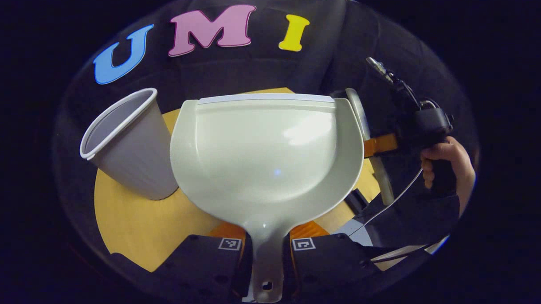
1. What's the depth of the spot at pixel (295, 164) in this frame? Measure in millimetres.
About 138 millimetres.
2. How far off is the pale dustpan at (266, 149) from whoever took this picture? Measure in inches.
About 5.4 inches.
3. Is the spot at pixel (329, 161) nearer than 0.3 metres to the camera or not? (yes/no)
Yes.
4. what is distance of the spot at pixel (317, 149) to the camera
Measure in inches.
About 5.6 inches.
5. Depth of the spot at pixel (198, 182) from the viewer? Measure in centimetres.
About 11.3 centimetres.
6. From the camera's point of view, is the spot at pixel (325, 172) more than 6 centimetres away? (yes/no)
Yes.
